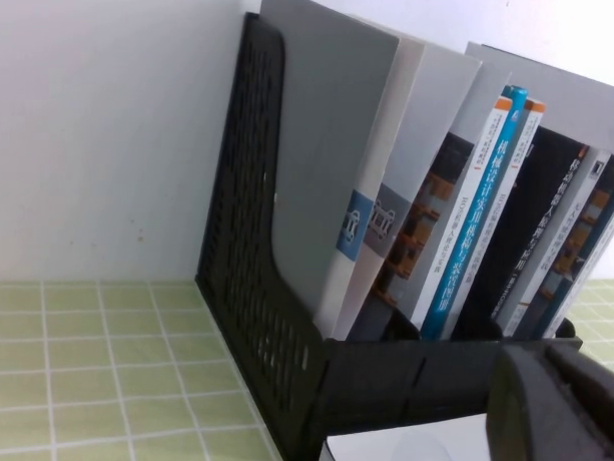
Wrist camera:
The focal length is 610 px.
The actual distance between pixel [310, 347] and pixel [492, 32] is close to 42.6 centimetres.
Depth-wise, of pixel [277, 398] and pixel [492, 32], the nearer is pixel [277, 398].
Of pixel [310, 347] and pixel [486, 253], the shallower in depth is pixel [310, 347].
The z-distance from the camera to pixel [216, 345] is 56.7 centimetres.
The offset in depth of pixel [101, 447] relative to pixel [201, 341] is -14.4 centimetres.
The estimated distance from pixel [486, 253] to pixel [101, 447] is 34.3 centimetres.
